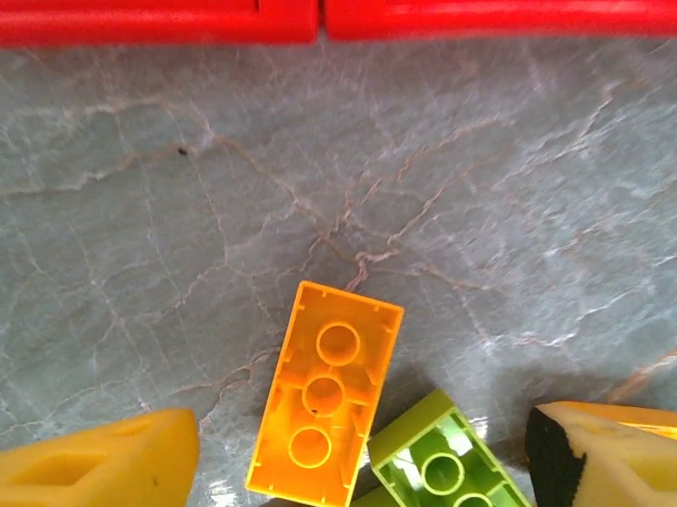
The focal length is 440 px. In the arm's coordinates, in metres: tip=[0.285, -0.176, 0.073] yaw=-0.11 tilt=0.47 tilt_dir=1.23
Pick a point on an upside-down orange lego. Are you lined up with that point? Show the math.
Upside-down orange lego: at (325, 398)
Spot straight below the gripper: (342, 385)
Offset right in the picture ≈ -0.005 m
Offset up in the picture ≈ -0.005 m
Picture right, in the arm's axes = (cos(yaw), sin(yaw)) = (cos(-0.11), sin(-0.11)) = (0.994, -0.110)
Picture up, in the arm's axes = (-sin(yaw), cos(yaw)) = (0.110, 0.994)
Move = offset right × picture right + offset up × picture up = -0.005 × (0.994, -0.110) + (-0.005) × (0.110, 0.994) = (-0.006, -0.004) m
New position = tip + move = (0.285, -0.176) + (-0.006, -0.004) = (0.279, -0.180) m
Distance to move = √((-0.006)² + (-0.004)²) = 0.007 m
Lined up (within 0.02 m)? 0.007 < 0.02, so yes
